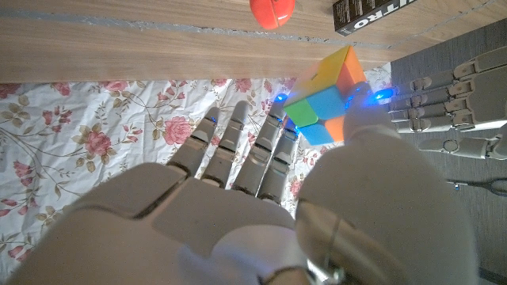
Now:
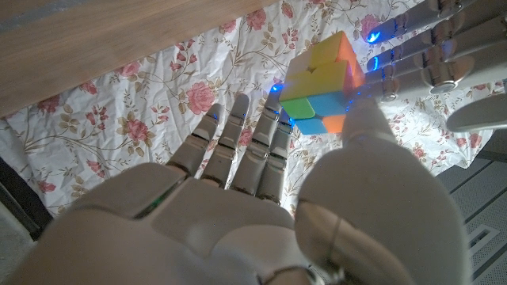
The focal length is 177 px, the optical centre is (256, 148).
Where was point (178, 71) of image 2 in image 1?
[163, 102]
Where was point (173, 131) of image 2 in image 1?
[137, 154]
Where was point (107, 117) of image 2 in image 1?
[68, 121]
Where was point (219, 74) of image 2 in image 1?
[201, 116]
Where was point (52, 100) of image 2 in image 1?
[8, 87]
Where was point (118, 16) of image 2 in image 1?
[133, 43]
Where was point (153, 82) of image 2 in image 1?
[134, 103]
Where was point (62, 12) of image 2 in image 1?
[88, 24]
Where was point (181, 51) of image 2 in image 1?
[171, 87]
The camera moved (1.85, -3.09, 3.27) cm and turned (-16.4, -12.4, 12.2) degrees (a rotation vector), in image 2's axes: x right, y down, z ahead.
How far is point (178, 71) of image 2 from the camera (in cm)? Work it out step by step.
Same point in image 1: (163, 102)
Lens distortion: small, but non-square pixels can throw off triangulation
Depth by eye ~ 49.3 cm
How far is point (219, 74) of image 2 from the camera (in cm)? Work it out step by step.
Same point in image 1: (201, 116)
Lens distortion: small, but non-square pixels can throw off triangulation
Depth by eye ~ 52.3 cm
